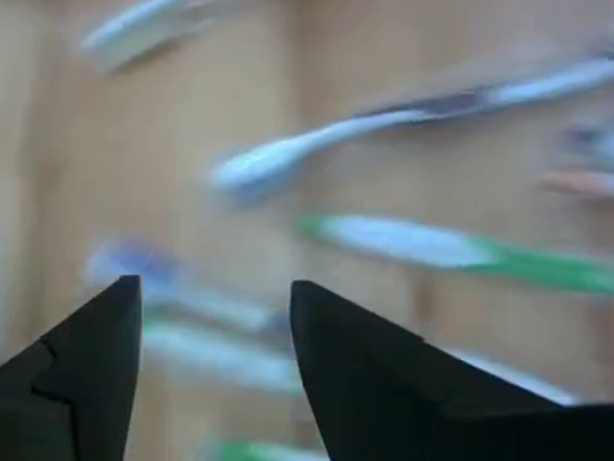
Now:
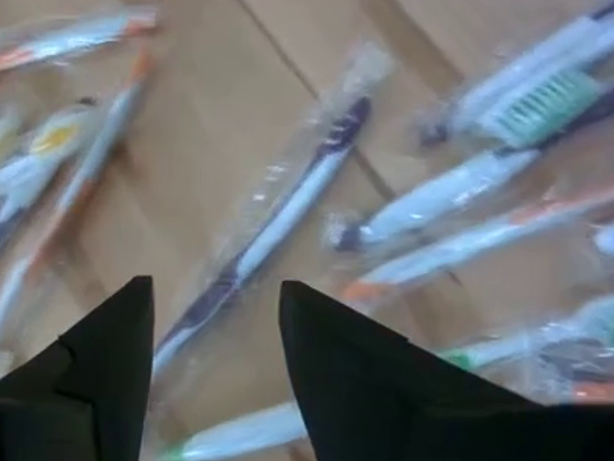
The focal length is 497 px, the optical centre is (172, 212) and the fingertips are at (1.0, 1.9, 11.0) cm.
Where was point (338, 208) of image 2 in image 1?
[609, 104]
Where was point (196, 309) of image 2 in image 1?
[424, 105]
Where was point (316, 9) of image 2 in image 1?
out of view
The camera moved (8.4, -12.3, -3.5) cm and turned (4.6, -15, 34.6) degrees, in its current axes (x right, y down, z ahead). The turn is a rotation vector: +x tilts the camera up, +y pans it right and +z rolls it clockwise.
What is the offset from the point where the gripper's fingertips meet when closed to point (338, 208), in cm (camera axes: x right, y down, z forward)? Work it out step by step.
In image 1: (609, 104)
Lens distortion: small
Without the rotation = (609, 104) rotated by (-4.6, 15, -34.6) degrees = (693, -210)
Shift in y = -210 - 208 = -418 px
Pixels from centre = -210 - 212 = -422 px
Depth = (focal length · move down - pixels from centre · move ahead) / shift = (497 · (-12.3) - (-422) · (-3.5)) / (-418) = (-6113.1 - 1477) / (-418) = -7590.1 / (-418) = 18.2 cm
Right of the camera = (x - centre x) · depth / focal length = (338 - 172) · 18.2 / 497 = 6.1 cm
Down from the camera = (y - centre y) · depth / focal length = (208 - 212) · 18.2 / 497 = -0.1 cm
Offset = (right, down, depth) - fingertips = (6.1, -0.1, 18.2) - (1.0, 1.9, 11.0) = (5.1, -2.0, 7.2) cm
Would closing now pinch that exact spot? no
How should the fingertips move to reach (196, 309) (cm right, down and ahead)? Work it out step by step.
In image 1: (424, 105)
Lens distortion: small
Without the rotation = (424, 105) rotated by (-4.6, 15, -34.6) degrees = (480, -51)
Shift in y = -51 - 309 = -360 px
Pixels from centre = -51 - 212 = -263 px
Depth = (focal length · move down - pixels from centre · move ahead) / shift = (497 · (-12.3) - (-263) · (-3.5)) / (-360) = (-6113.1 - 920.5) / (-360) = -7033.6 / (-360) = 19.5 cm
Right of the camera = (x - centre x) · depth / focal length = (196 - 172) · 19.5 / 497 = 0.9 cm
Down from the camera = (y - centre y) · depth / focal length = (309 - 212) · 19.5 / 497 = 3.8 cm
Offset = (right, down, depth) - fingertips = (0.9, 3.8, 19.5) - (1.0, 1.9, 11.0) = (-0.1, 1.9, 8.5) cm
Would closing now pinch that exact spot? no
